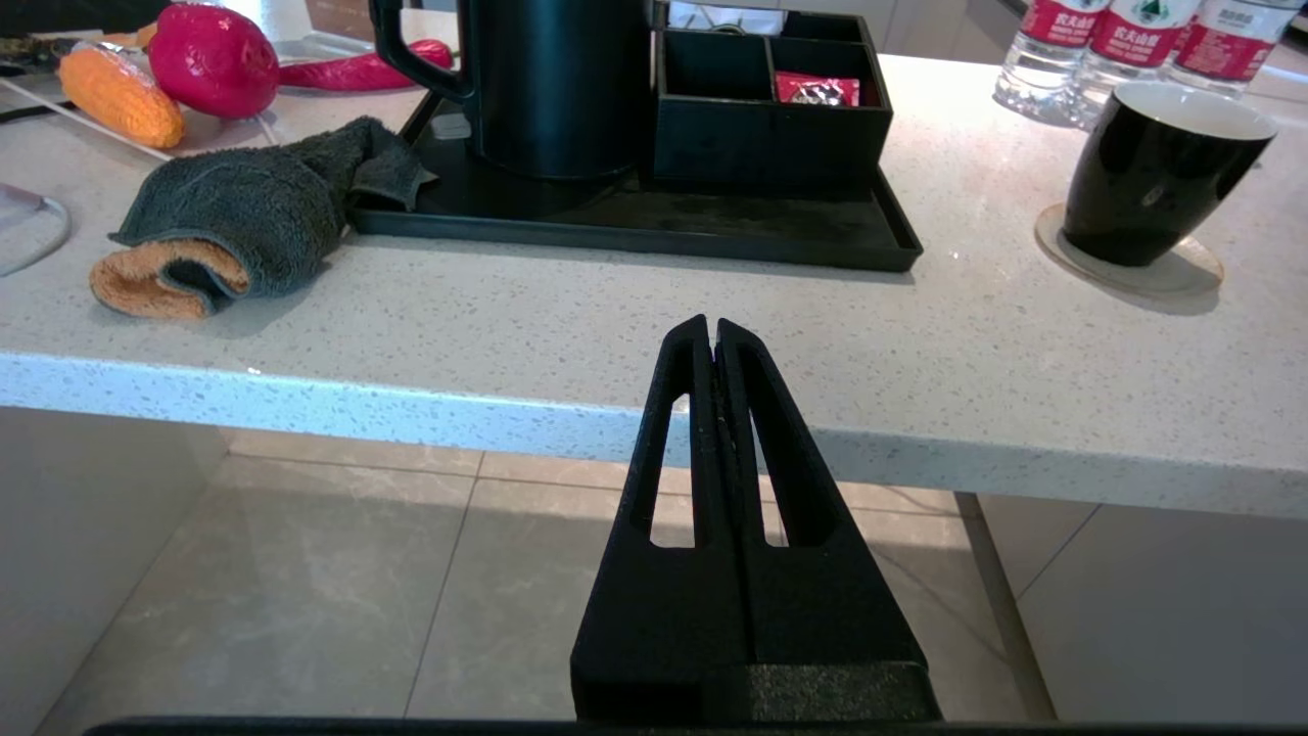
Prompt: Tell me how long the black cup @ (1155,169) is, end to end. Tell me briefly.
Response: Roughly 12.2 cm at its longest.

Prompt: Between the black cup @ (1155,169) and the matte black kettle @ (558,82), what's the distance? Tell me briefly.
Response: The distance is about 37.1 cm.

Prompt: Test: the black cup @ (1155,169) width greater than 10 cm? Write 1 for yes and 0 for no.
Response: 0

